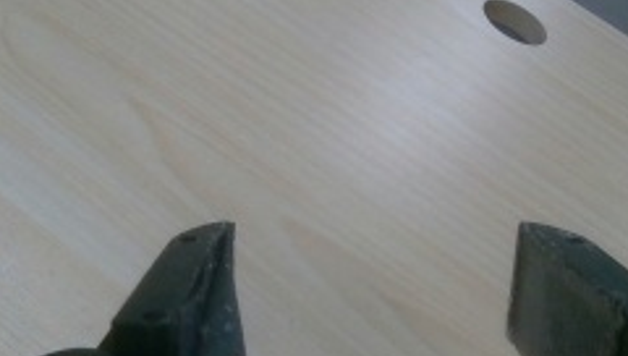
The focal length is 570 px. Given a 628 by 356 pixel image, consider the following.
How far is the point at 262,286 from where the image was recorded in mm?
213

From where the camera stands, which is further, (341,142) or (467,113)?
(467,113)

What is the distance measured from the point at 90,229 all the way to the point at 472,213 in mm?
171

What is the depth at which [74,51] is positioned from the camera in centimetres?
25.8

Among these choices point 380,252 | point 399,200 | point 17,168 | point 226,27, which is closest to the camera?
point 17,168

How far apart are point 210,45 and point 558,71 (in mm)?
235

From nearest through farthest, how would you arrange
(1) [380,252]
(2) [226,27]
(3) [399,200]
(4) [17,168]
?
(4) [17,168] < (1) [380,252] < (3) [399,200] < (2) [226,27]

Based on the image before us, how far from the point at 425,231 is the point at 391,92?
0.295 ft

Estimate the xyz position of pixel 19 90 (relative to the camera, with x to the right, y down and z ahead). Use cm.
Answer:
(-12.0, -3.5, 23.5)

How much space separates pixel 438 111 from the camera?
1.032 ft

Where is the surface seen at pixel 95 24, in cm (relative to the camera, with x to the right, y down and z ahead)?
(-10.2, -7.1, 27.3)

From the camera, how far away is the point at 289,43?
31.0 cm

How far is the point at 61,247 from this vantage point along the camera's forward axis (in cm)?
19.8

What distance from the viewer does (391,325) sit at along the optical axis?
21.9 centimetres

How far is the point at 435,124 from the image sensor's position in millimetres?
307

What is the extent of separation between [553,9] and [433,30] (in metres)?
0.137

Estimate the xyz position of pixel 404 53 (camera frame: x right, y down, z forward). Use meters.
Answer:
(0.053, -0.072, 0.339)

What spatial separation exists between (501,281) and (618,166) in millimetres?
141

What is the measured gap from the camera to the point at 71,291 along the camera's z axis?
0.190 m

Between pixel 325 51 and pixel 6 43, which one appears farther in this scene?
pixel 325 51

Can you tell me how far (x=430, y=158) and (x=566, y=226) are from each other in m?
0.079

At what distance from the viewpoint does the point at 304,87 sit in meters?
0.291
